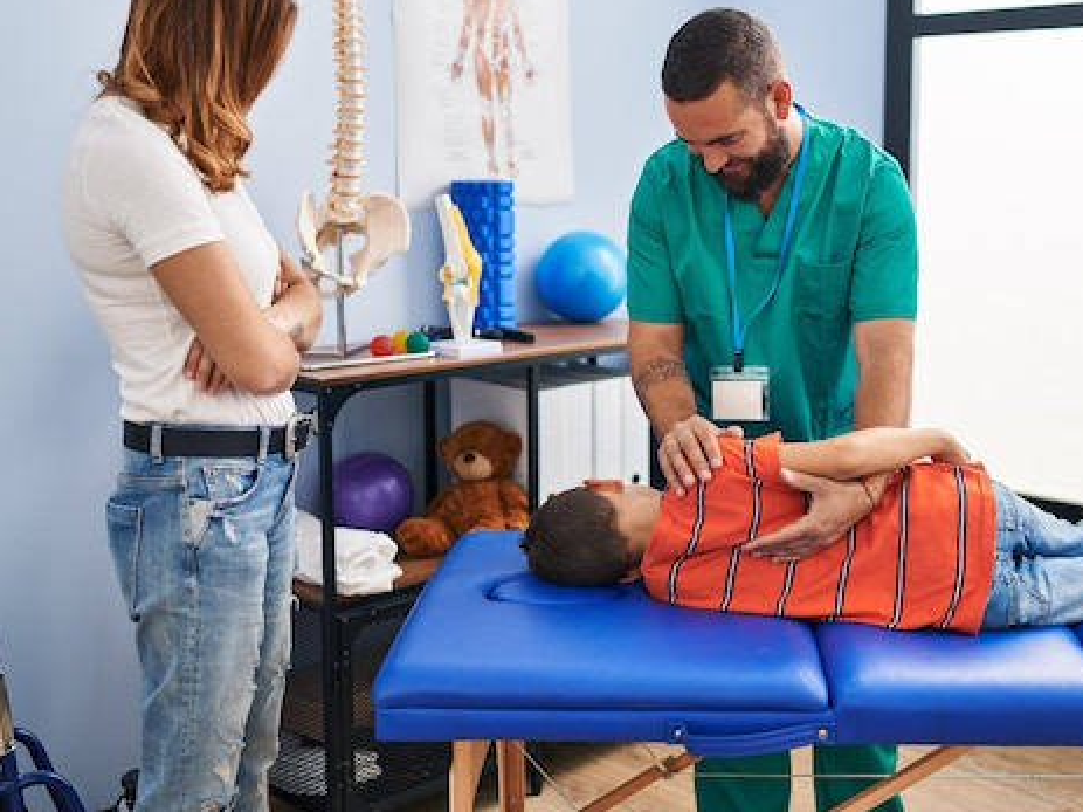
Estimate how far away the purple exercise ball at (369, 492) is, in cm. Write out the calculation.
Opposite edges: (333, 493), (415, 493)
Actual span ≈ 16.3 cm
Span in the image = 415 − 333 = 82 px
Focal length ≈ 1250 px
Distance from the camera = focal length × actual span / span in the image = 1250 × 16.3 / 82 = 248.5 cm
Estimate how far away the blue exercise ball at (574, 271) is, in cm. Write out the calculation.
Opposite edges: (580, 230), (579, 323)
Actual span ≈ 21.4 cm
Span in the image = √((580 − 579)² + (323 − 230)²) = 93 px
Distance from the camera = focal length × actual span / span in the image = 1250 × 21.4 / 93 = 287.6 cm
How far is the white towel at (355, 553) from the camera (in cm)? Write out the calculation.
Opposite edges: (295, 546), (401, 574)
Actual span ≈ 20.3 cm
Span in the image = √((401 − 295)² + (574 − 546)²) = 110 px
Distance from the camera = focal length × actual span / span in the image = 1250 × 20.3 / 110 = 230.7 cm
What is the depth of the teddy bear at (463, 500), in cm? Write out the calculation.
Opposite edges: (447, 434), (446, 552)
Actual span ≈ 24.1 cm
Span in the image = √((447 − 446)² + (552 − 434)²) = 118 px
Distance from the camera = focal length × actual span / span in the image = 1250 × 24.1 / 118 = 255.3 cm
